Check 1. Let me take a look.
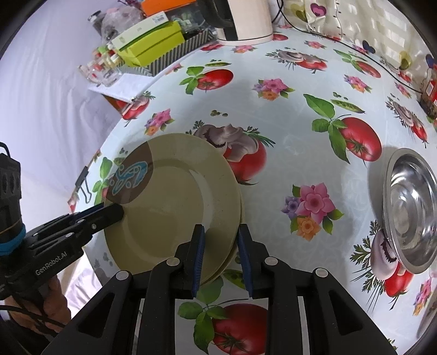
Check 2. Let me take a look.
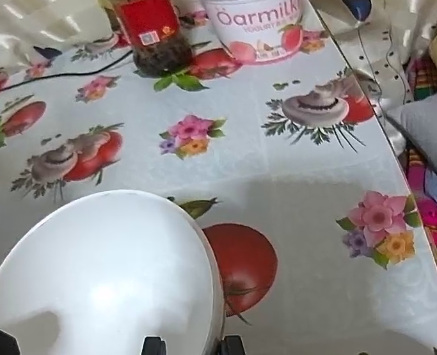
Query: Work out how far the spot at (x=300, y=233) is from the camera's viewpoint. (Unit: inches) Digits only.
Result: 9.5
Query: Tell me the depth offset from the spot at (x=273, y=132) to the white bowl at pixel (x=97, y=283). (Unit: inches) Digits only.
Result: -5.6
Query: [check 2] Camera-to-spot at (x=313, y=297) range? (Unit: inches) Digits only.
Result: 8.2
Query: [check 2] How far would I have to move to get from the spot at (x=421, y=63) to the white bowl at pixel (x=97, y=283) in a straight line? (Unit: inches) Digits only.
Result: 22.6
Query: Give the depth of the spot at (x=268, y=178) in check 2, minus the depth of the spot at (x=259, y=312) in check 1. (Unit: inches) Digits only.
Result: 6.3
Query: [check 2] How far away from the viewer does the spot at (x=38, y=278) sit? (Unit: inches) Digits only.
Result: 6.5
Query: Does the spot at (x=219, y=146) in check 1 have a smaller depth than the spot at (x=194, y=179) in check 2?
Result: Yes
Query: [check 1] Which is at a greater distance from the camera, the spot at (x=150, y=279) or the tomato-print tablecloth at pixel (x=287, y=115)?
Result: tomato-print tablecloth at pixel (x=287, y=115)
